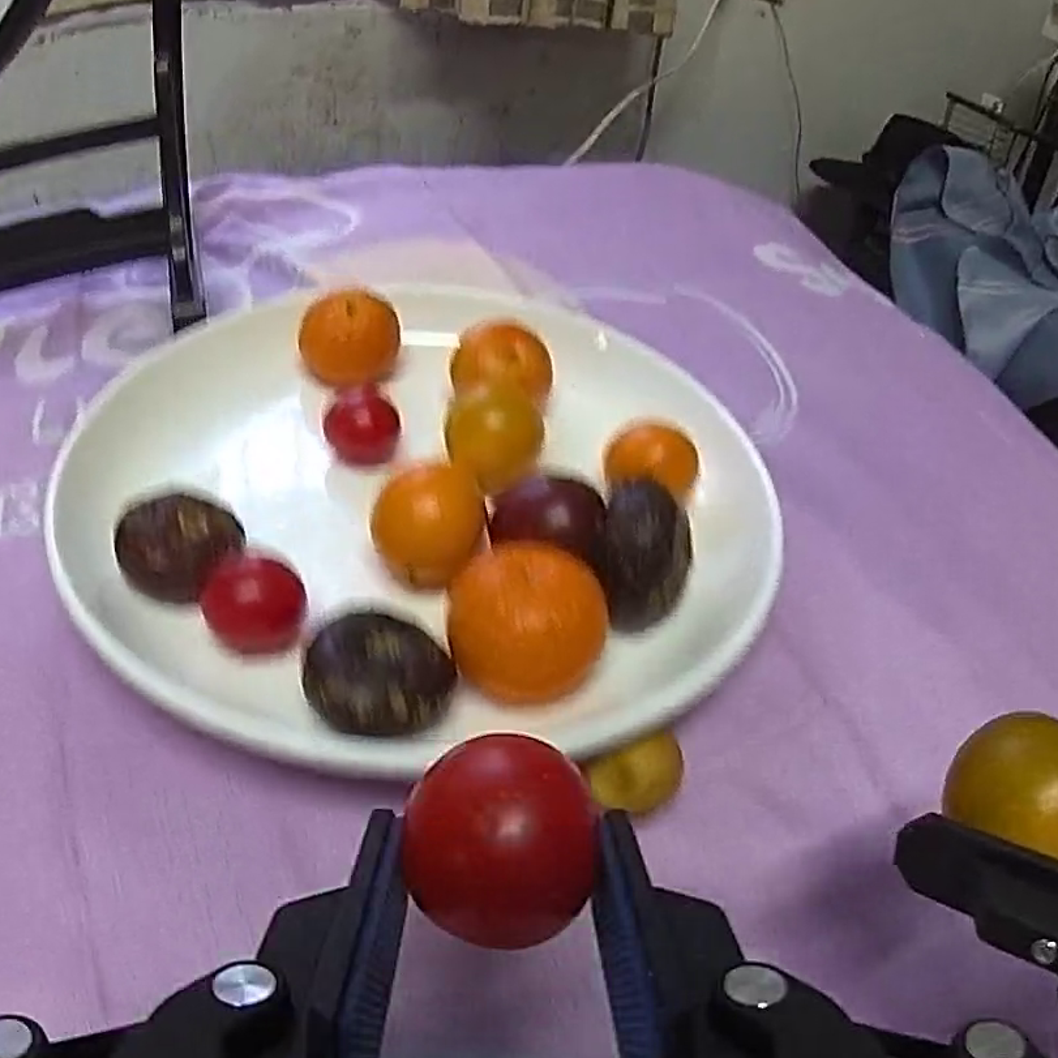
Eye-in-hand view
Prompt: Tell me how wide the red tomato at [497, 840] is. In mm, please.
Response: 28 mm

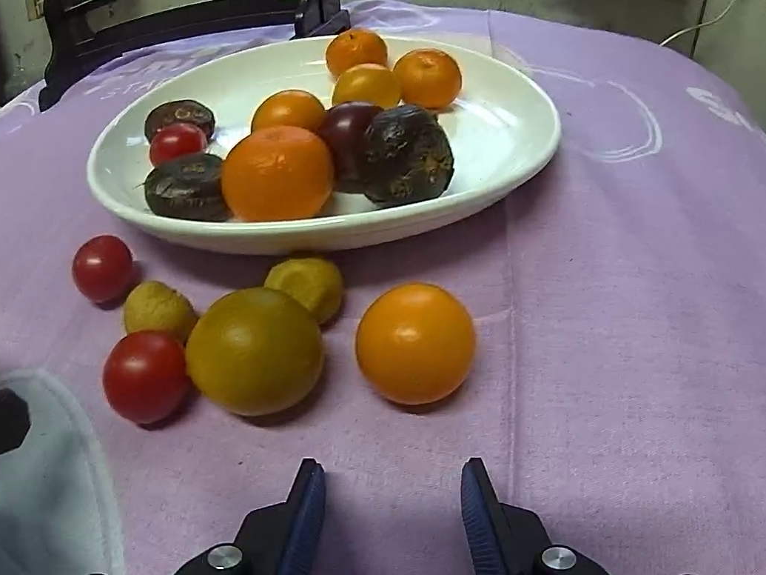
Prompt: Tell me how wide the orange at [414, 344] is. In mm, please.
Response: 35 mm

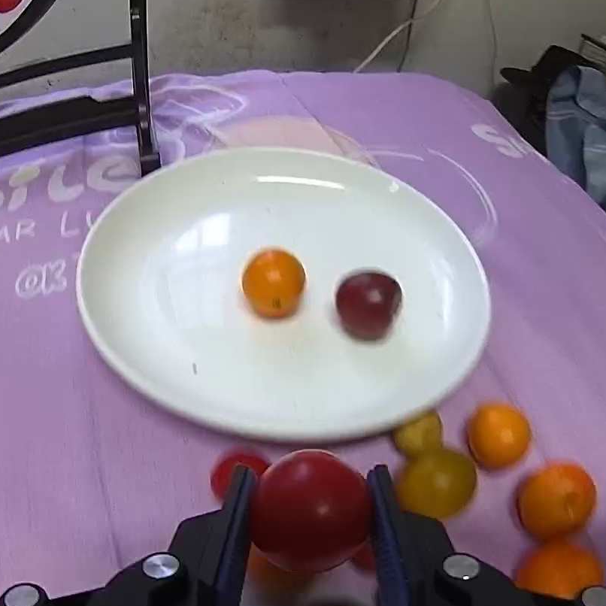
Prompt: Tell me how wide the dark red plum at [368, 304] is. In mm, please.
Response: 36 mm

